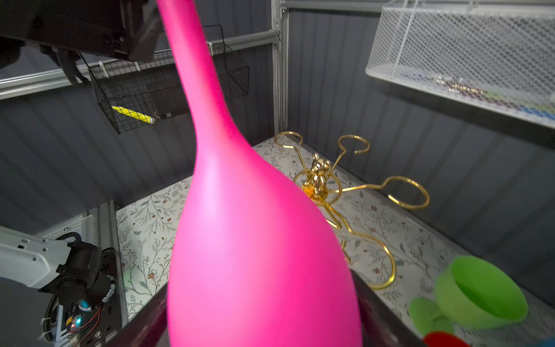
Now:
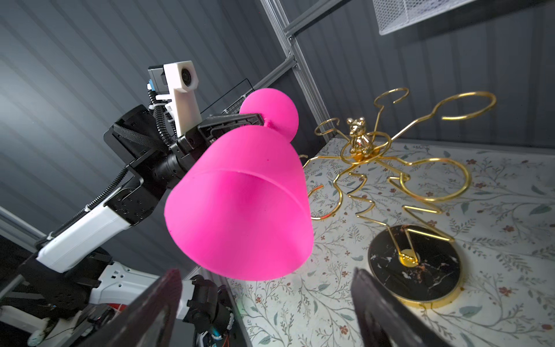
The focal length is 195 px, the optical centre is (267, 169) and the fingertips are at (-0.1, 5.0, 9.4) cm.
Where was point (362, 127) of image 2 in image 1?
[325, 169]
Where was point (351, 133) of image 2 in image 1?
[312, 170]
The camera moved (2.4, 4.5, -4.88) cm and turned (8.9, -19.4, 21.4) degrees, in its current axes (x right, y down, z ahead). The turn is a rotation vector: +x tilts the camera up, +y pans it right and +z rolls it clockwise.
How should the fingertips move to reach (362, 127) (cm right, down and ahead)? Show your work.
In image 1: (325, 169)
Lens distortion: small
Without the rotation = (325, 169) rotated by (-8.9, 19.4, -21.4) degrees = (408, 163)
Disparity in x = 408 - 362 = 46 px
Pixels from centre = 408 - 267 = 141 px
Depth = (focal length × move right - pixels from centre × move ahead) / disparity = (195 × 2.4 - 141 × (-4.88)) / 46 = (468 - (-688.08)) / 46 = 1156.08 / 46 = 25.1 cm
Right of the camera ≈ 12.4 cm
Down from the camera ≈ -5.1 cm
From the fingertips = (right, down, depth) - fingertips = (12.4, -5.1, 25.1) - (-0.1, 5.0, 9.4) = (12.5, -10.1, 15.7) cm
Between the fingers? no
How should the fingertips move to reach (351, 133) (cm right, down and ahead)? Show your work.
In image 1: (312, 170)
Lens distortion: small
Without the rotation = (312, 170) rotated by (-8.9, 19.4, -21.4) degrees = (392, 170)
Disparity in x = 392 - 351 = 41 px
Pixels from centre = 392 - 267 = 125 px
Depth = (focal length × move right - pixels from centre × move ahead) / disparity = (195 × 2.4 - 125 × (-4.88)) / 41 = (468 - (-610)) / 41 = 1078 / 41 = 26.3 cm
Right of the camera ≈ 11.4 cm
Down from the camera ≈ -4.5 cm
From the fingertips = (right, down, depth) - fingertips = (11.4, -4.5, 26.3) - (-0.1, 5.0, 9.4) = (11.5, -9.5, 16.9) cm
Between the fingers? no
